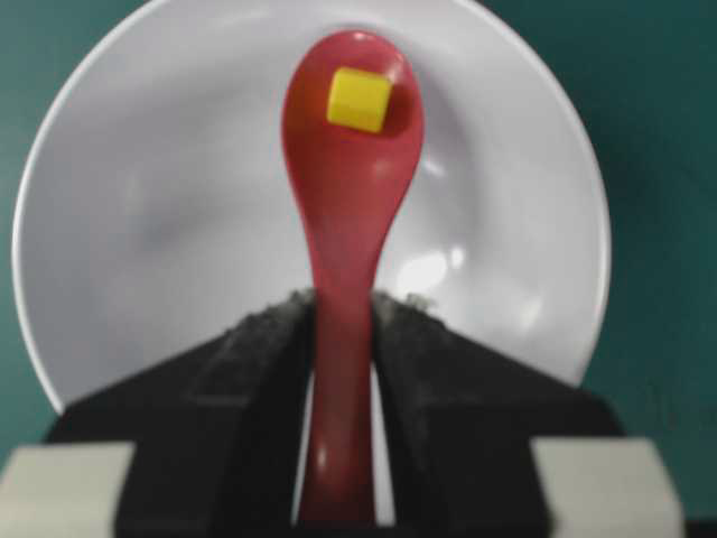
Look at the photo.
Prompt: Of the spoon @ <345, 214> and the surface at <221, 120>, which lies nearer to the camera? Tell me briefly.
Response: The spoon @ <345, 214>, by the look of it.

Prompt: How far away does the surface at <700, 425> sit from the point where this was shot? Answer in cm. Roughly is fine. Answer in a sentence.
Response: It's 24 centimeters away.

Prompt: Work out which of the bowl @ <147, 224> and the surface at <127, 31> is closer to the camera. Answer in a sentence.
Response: The surface at <127, 31> is closest.

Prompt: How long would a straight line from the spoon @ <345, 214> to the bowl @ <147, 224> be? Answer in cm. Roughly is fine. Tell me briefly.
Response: Somewhere around 7 centimeters.

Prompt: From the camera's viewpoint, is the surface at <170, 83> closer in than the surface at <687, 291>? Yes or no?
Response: Yes

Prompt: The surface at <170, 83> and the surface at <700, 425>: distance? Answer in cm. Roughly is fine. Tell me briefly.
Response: approx 20 centimeters

